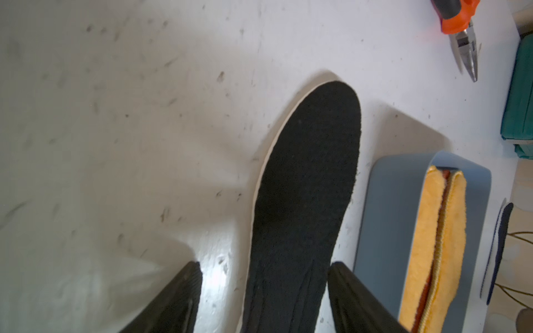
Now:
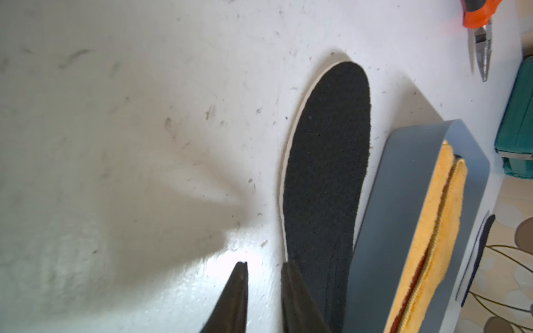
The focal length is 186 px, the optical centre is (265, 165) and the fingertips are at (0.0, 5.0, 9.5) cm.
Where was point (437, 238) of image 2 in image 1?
[440, 260]
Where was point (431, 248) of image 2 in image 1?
[435, 272]
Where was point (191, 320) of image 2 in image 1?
out of view
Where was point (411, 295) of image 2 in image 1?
[421, 320]
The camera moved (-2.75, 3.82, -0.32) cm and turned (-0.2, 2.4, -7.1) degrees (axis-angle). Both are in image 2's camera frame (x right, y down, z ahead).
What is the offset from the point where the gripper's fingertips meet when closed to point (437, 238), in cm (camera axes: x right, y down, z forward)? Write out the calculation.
Same point in image 1: (440, 260)
Lens distortion: small
With the camera's turn undone = (440, 260) rotated by (0.2, -2.4, 7.1) degrees = (413, 275)
Disparity in y = 275 - 238 = 37 px
Pixels from centre = 275 - 165 = 110 px
Depth = (focal length * move down - pixels from centre * move ahead) / disparity = (186 * 3.82 - 110 * (-0.32)) / 37 = (710.52 - (-35.2)) / 37 = 745.72 / 37 = 20.2 cm
Right of the camera ≈ 18.8 cm
Down from the camera ≈ 7.5 cm
Offset = (right, down, depth) - fingertips = (18.8, 7.5, 20.2) - (0.0, 5.0, 9.5) = (18.8, 2.5, 10.7) cm
Between the fingers? no
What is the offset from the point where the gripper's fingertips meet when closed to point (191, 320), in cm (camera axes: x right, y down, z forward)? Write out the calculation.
Same point in image 1: out of view, so can't triangulate
Depth ≈ 10.2 cm
Right of the camera ≈ -4.1 cm
Down from the camera ≈ 8.0 cm
Offset = (right, down, depth) - fingertips = (-4.1, 8.0, 10.2) - (0.0, 5.0, 9.5) = (-4.1, 3.0, 0.7) cm
Between the fingers? no
